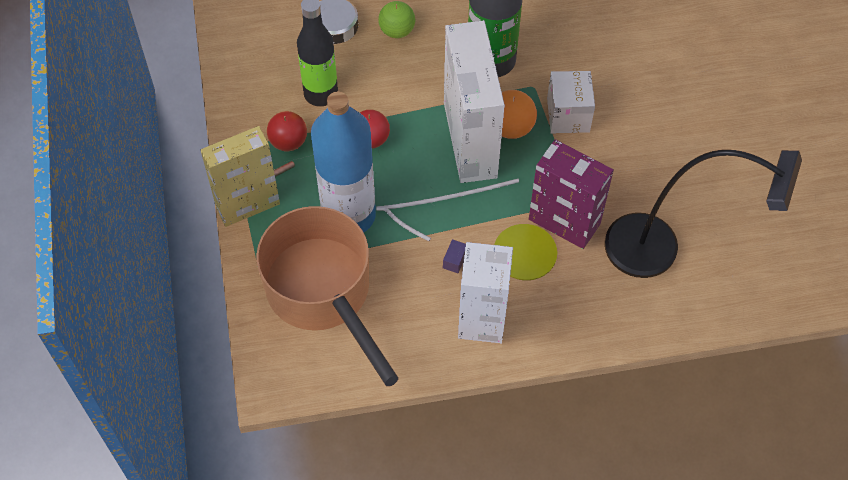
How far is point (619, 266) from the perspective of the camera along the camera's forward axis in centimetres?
197.3

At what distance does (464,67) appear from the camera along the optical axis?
6.322 ft

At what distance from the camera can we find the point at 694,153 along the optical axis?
2.097 metres

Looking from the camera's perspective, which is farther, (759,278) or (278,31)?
(278,31)

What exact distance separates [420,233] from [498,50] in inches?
13.85

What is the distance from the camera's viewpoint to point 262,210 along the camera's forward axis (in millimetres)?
2034

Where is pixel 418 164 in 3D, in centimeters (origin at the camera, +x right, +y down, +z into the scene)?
(-0.9, -12.6, 208.5)

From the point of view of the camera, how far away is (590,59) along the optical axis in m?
2.196

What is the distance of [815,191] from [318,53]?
2.786ft

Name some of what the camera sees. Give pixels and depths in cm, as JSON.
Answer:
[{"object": "can", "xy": [339, 19], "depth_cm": 219.5}, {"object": "coaster", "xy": [529, 251], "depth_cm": 199.7}]

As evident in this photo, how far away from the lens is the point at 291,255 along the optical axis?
199.3 centimetres

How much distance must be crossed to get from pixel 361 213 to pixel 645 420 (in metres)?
0.913

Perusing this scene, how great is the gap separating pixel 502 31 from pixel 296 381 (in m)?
0.672

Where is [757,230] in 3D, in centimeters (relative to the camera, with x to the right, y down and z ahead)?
(54.1, -1.5, 202.2)

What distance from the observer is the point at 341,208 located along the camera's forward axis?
1.939 meters

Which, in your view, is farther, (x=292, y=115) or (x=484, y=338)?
(x=292, y=115)

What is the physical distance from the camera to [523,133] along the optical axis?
2.074 meters

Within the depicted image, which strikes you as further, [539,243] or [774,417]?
[774,417]
